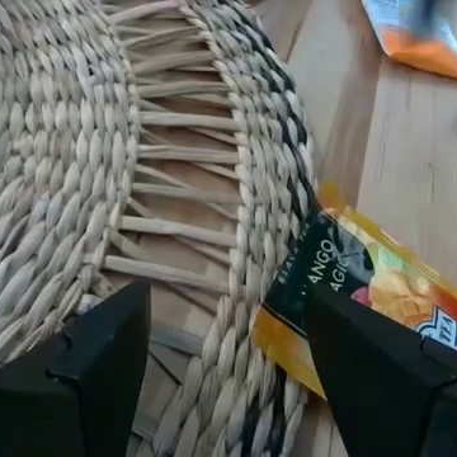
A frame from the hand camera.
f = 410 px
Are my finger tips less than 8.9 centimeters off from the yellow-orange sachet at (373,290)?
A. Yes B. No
A
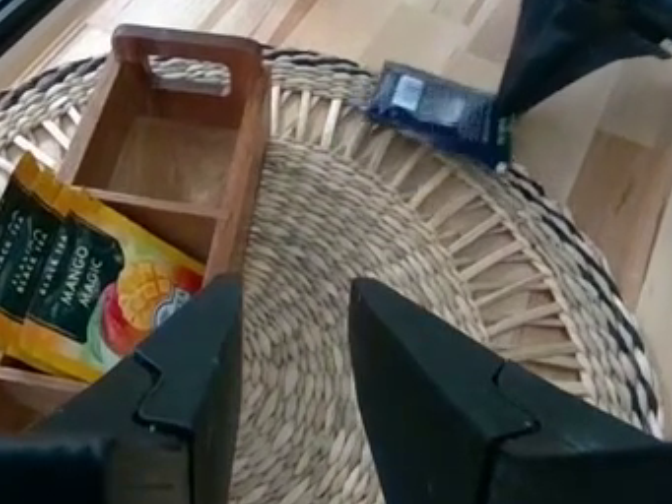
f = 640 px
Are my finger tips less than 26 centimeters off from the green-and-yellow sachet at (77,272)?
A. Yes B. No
A
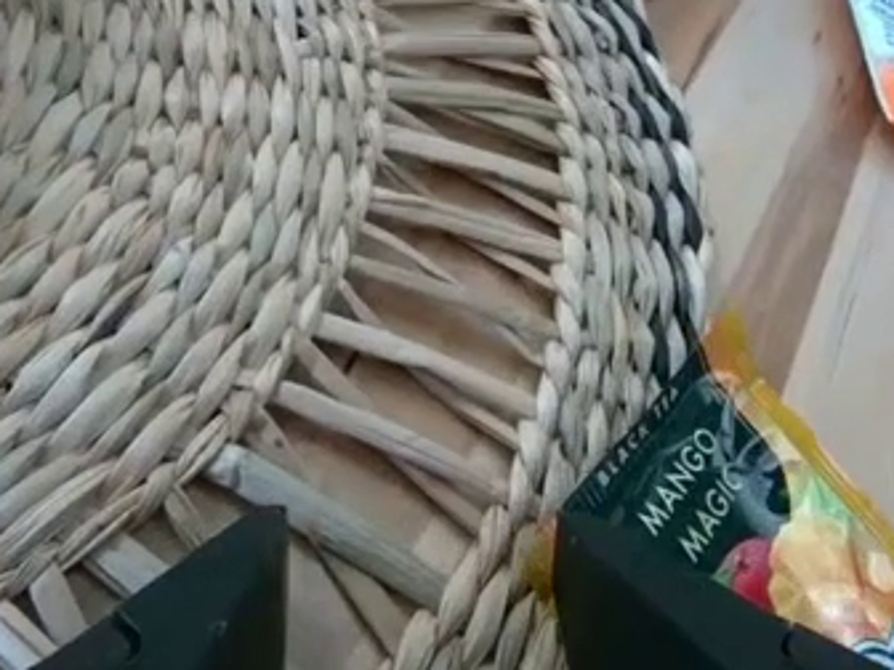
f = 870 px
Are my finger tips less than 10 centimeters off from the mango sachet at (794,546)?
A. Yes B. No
A
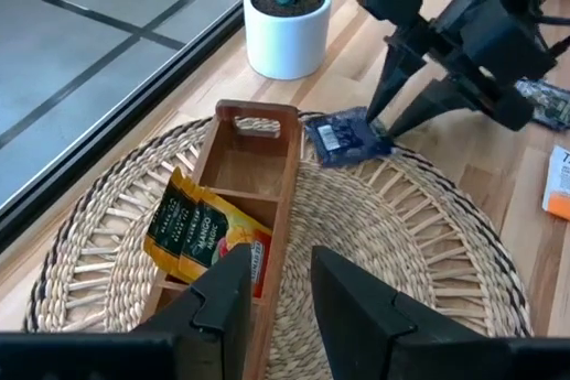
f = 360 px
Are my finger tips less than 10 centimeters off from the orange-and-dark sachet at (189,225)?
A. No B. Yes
A
